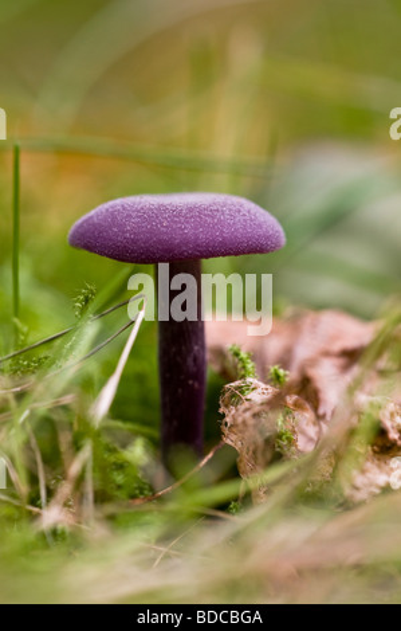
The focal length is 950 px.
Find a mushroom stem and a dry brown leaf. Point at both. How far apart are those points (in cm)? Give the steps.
Mushroom stem: pixel (181, 368), depth ≈ 17.4 cm
Dry brown leaf: pixel (302, 352), depth ≈ 20.4 cm
Offset in the image plane ≈ 2.5 cm
Depth offset = 20.4 - 17.4 = 3.0 cm
Distance = sqrt(offset in the image plane^2 + depth offset^2) = sqrt(2.5^2 + 3.0^2) = 3.9 cm
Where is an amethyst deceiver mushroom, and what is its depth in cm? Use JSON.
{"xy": [183, 253], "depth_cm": 14.8}
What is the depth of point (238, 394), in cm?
14.9
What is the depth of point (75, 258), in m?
0.267
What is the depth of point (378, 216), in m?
0.271
